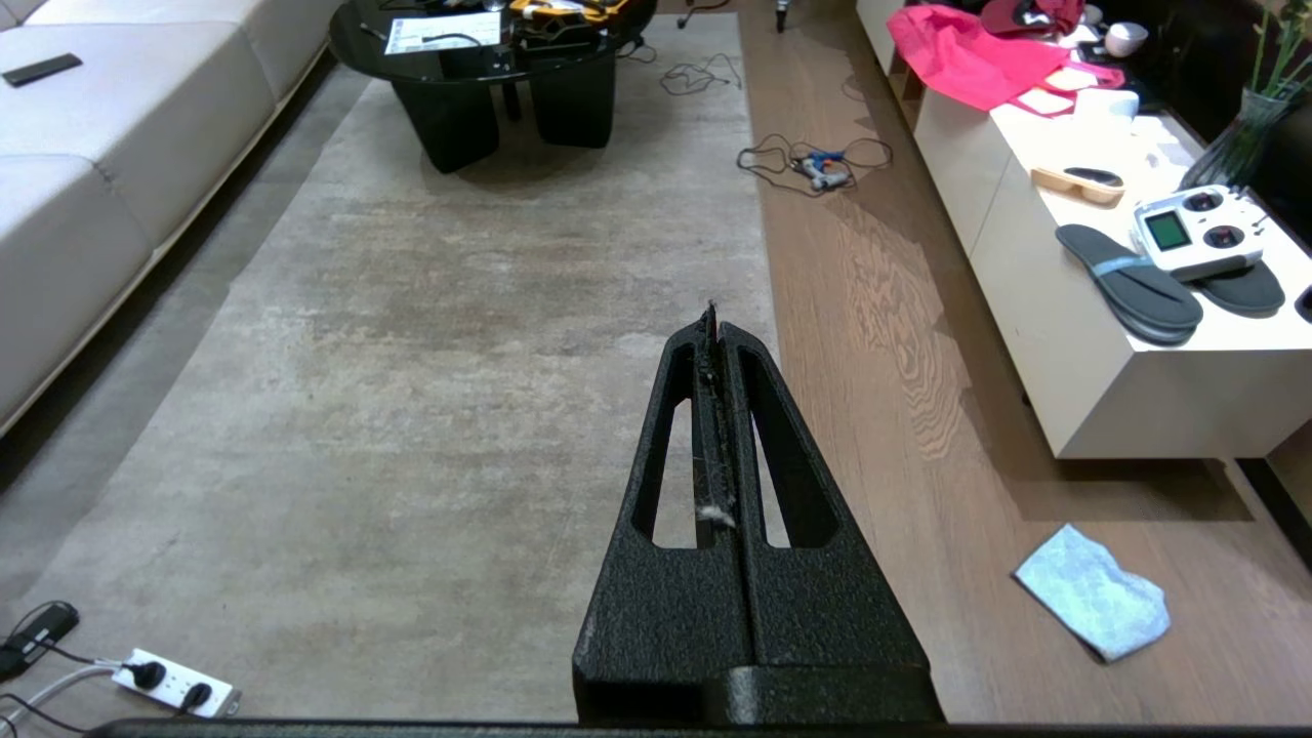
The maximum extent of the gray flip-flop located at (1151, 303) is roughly 10.5 inches.
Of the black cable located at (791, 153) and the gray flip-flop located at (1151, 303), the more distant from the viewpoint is the black cable.
